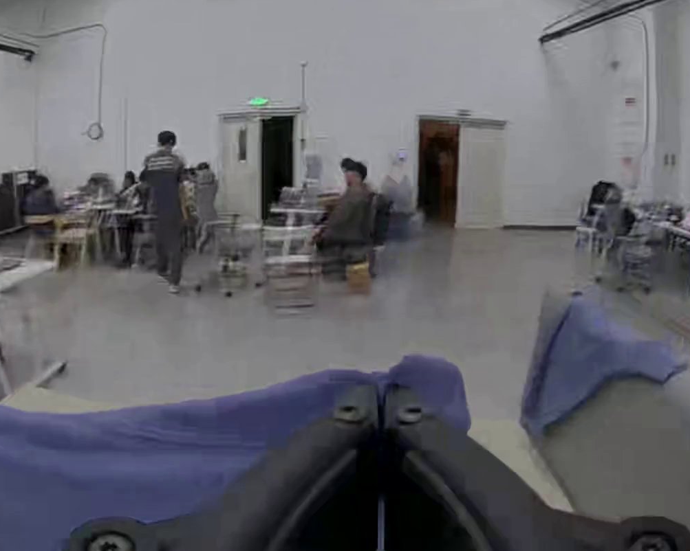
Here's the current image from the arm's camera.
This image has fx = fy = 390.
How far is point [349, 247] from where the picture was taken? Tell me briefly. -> Maybe 13.8 feet.
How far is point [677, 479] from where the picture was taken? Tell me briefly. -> Maybe 1.5 feet.
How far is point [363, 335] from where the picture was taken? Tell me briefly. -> Maybe 10.1 feet.
